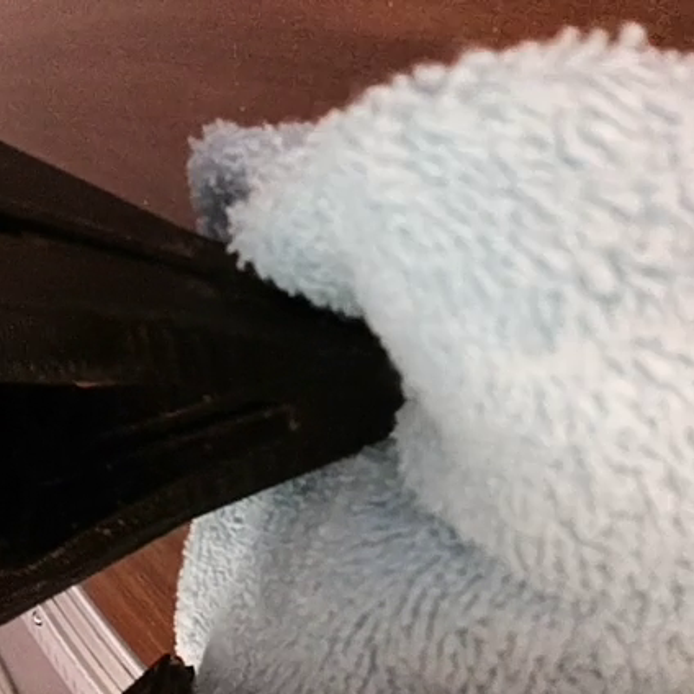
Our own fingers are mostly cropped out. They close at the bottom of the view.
To aim directly at the light blue towel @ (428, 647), the end effector must shift, in its own camera frame, up.
